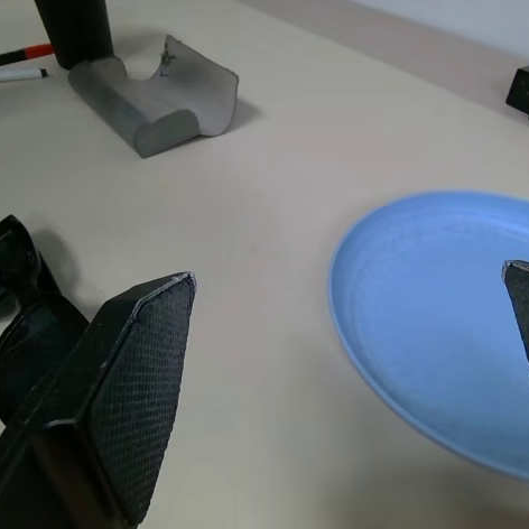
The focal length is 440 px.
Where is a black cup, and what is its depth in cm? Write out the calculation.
Position in the image: (75, 24)
Endpoints: (46, 31), (107, 21)
Apparent span = √((107 - 46)² + (31 - 21)²) = 62 px
Actual span ≈ 6.1 cm
Depth = focal length × actual span / apparent span = 440 × 6.1 / 62 = 43.3 cm
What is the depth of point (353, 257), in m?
0.263
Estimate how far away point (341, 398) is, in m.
0.208
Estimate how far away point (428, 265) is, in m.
0.275
